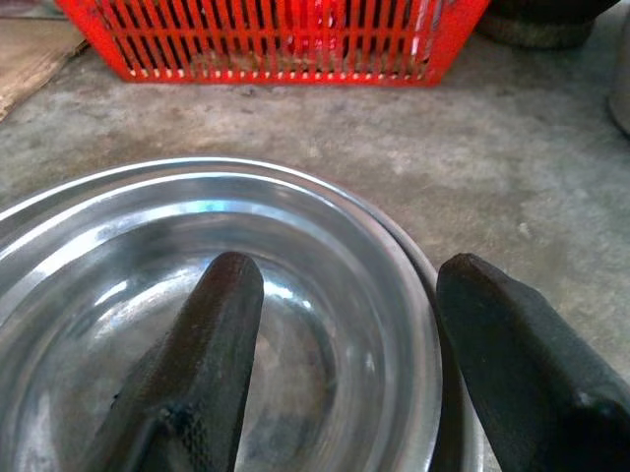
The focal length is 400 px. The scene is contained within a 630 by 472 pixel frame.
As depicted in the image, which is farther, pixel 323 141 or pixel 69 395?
pixel 323 141

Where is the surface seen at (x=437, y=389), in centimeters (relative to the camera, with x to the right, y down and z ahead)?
(3.0, 3.8, 9.8)

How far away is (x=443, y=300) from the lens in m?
0.105

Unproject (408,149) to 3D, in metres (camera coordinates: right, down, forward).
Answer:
(0.058, -0.052, 0.248)

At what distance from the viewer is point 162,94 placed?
0.978ft

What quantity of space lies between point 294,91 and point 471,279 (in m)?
0.248

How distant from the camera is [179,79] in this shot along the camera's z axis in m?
0.306

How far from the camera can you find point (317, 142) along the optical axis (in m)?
0.255

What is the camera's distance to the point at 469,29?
26.2cm

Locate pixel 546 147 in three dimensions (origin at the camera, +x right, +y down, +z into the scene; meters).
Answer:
(0.146, -0.054, 0.250)

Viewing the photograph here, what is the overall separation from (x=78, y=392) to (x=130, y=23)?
0.240 metres

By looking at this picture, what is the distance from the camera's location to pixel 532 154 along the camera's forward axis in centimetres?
24.5

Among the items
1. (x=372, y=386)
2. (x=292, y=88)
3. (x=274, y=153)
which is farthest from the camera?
(x=292, y=88)

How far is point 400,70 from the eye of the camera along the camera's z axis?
0.295 m

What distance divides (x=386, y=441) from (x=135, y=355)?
10.0 cm

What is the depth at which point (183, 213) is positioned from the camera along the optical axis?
15.9cm

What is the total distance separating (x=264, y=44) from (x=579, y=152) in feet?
0.726

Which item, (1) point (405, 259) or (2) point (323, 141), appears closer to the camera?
(1) point (405, 259)

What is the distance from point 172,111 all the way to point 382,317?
0.226 metres

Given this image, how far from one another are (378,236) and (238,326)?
71 millimetres

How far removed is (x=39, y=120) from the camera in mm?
275

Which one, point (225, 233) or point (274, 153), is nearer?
point (225, 233)

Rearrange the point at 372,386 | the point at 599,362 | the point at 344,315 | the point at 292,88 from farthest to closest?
1. the point at 292,88
2. the point at 344,315
3. the point at 372,386
4. the point at 599,362
